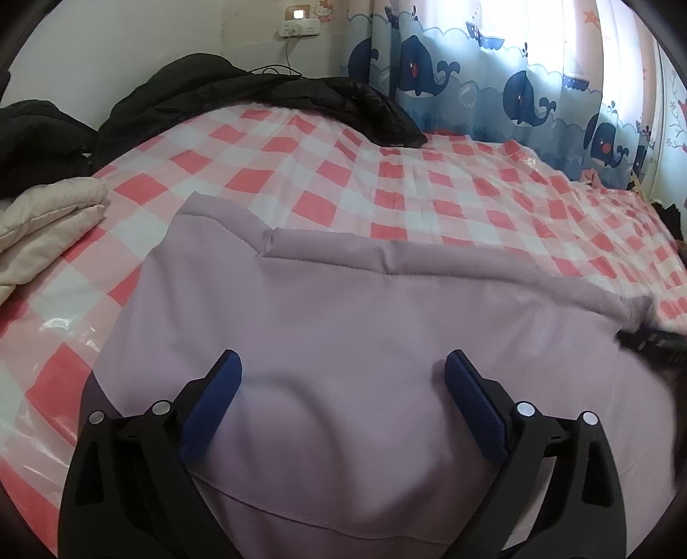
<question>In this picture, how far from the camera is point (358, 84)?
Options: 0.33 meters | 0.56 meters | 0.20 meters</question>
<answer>0.56 meters</answer>
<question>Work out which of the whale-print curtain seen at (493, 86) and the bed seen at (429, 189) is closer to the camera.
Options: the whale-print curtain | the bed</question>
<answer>the bed</answer>
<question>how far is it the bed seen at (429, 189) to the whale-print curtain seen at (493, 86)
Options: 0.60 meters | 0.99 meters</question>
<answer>0.60 meters</answer>
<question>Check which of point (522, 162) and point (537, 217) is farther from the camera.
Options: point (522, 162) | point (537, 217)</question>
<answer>point (522, 162)</answer>
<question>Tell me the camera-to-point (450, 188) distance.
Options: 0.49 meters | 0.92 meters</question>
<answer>0.49 meters</answer>
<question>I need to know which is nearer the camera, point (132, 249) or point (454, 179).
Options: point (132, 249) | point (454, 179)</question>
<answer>point (132, 249)</answer>
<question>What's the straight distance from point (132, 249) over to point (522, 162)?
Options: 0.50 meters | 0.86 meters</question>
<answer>0.86 meters</answer>
